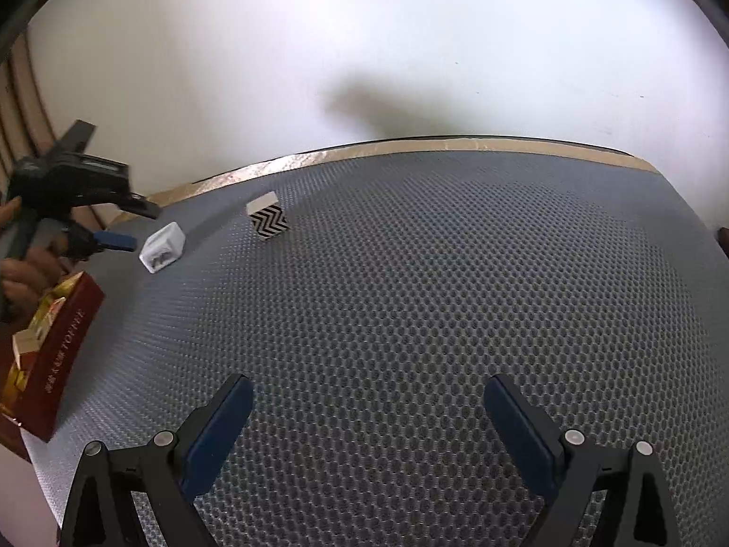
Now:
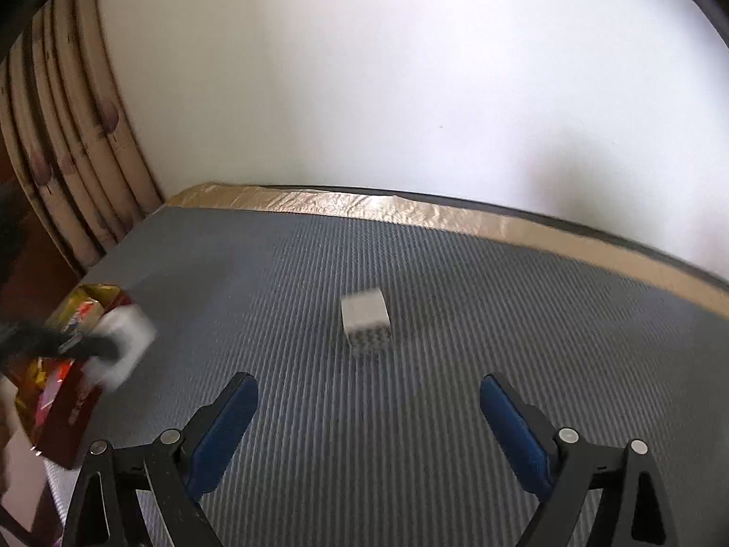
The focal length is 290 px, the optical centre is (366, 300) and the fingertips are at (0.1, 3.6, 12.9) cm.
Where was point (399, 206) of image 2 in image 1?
[295, 159]
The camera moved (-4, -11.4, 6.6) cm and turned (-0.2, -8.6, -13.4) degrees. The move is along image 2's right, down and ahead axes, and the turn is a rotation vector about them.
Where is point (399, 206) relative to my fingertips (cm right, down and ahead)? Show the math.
Match in image 1: (295, 159)
Lens distortion: too large to triangulate
Estimated depth ≈ 28.8 cm
Right of the camera ≈ 3.4 cm
Down from the camera ≈ -9.7 cm
Offset = (right, down, depth) − fingertips = (3.4, -9.7, 28.8) − (0.1, 3.6, 12.9) = (3.3, -13.3, 15.9) cm
Between the fingers? no
